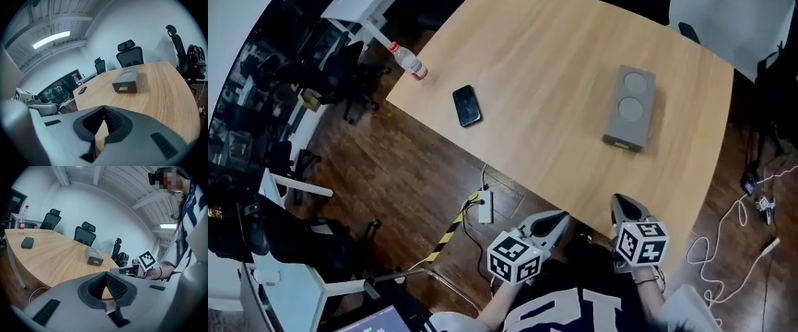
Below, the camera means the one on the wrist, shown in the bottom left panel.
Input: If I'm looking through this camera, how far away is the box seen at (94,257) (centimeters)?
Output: 34.0 cm.
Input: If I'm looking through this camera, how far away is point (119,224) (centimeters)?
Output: 169.0 cm.
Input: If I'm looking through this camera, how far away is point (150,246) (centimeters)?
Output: 243.5 cm.
